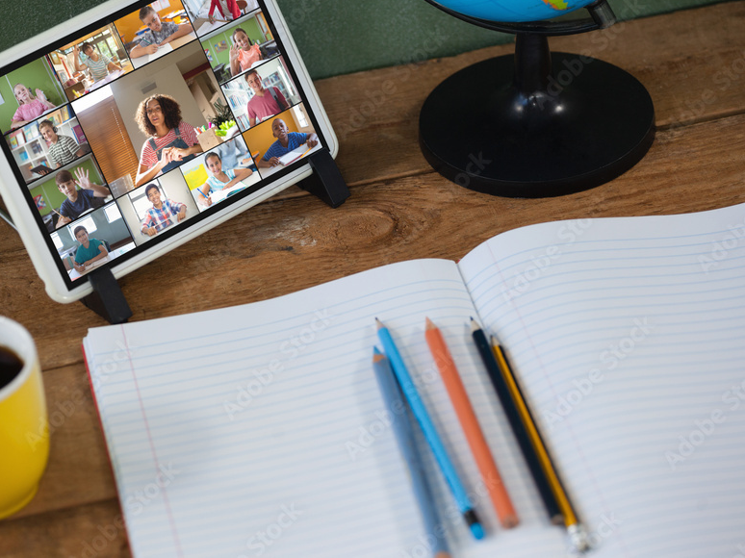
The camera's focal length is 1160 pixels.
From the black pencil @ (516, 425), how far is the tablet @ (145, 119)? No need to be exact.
around 33 centimetres
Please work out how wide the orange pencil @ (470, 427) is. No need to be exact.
around 1 centimetre
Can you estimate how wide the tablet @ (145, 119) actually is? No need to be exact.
around 23 centimetres
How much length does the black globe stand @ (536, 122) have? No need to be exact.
around 18 centimetres
